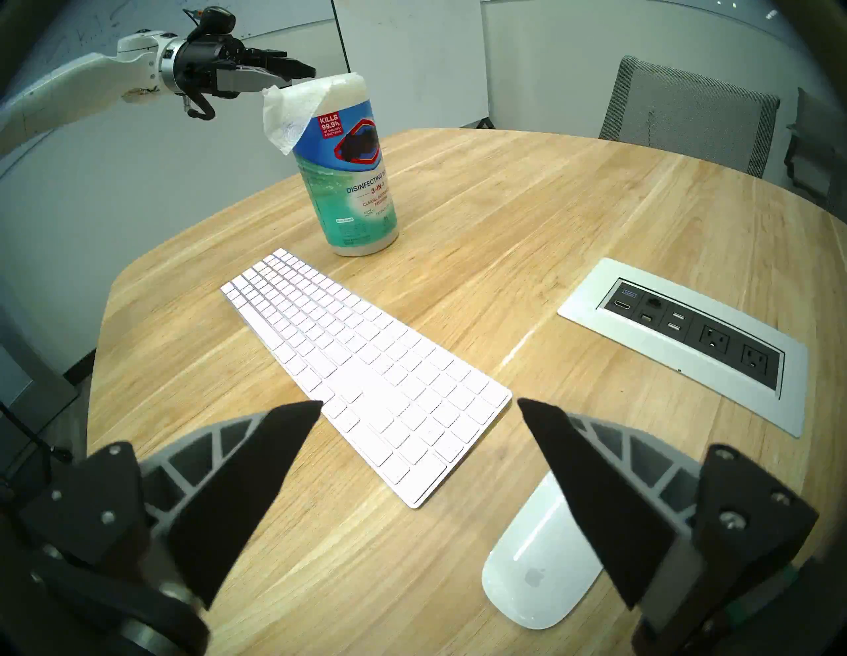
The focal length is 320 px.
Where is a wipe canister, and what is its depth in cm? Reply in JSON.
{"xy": [322, 119], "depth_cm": 32.5}
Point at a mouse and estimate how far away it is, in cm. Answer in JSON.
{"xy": [542, 565], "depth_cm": 16.2}
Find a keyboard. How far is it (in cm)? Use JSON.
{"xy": [407, 404], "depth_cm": 26.3}
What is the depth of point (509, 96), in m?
2.370
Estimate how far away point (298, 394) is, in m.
0.296
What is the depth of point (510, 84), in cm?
230.2
